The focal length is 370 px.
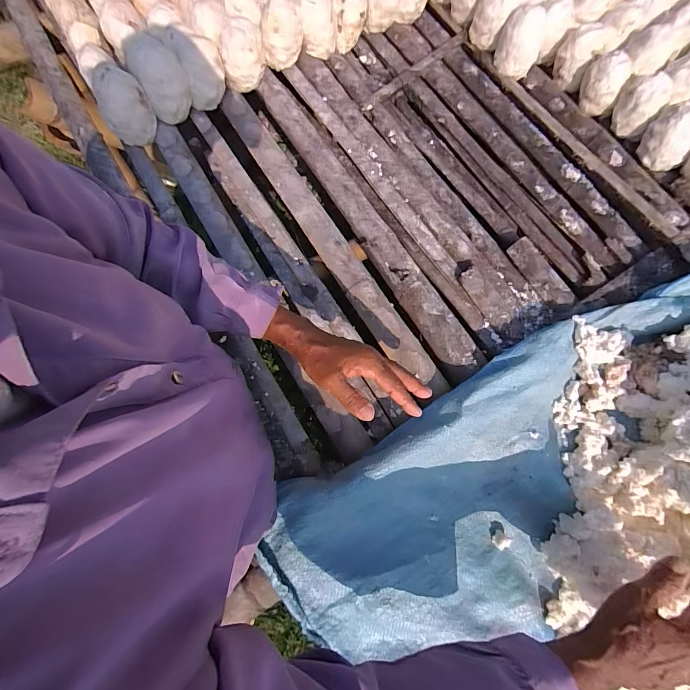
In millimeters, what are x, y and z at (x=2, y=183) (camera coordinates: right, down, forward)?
(-184, -86, 200)

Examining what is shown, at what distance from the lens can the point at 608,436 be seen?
20.76 inches

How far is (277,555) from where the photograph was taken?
17.27 inches

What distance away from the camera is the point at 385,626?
0.443 metres

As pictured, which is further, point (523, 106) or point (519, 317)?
point (523, 106)

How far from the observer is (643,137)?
678 mm

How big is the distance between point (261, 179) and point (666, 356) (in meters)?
0.701

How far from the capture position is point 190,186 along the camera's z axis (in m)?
0.655

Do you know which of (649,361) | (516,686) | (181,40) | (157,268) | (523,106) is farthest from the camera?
(523,106)

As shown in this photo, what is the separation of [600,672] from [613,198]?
0.683 m

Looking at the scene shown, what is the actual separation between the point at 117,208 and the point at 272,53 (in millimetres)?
569

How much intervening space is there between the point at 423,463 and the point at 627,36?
0.861 metres

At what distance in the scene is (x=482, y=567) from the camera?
1.566 feet

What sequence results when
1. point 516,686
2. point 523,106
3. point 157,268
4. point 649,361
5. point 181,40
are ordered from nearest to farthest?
point 516,686 → point 157,268 → point 649,361 → point 181,40 → point 523,106

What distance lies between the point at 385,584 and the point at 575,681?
0.637 ft

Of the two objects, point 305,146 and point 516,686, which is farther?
point 305,146

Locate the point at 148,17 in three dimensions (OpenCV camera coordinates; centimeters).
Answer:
(-36.6, -61.0, 69.6)

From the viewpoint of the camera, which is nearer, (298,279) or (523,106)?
(298,279)

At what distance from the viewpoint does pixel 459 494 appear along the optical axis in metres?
0.505

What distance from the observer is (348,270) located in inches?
23.98

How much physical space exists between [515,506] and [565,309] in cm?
31.3

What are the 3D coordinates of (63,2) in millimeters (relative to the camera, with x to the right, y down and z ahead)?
(-500, -608, 663)

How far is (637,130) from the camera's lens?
0.683 metres
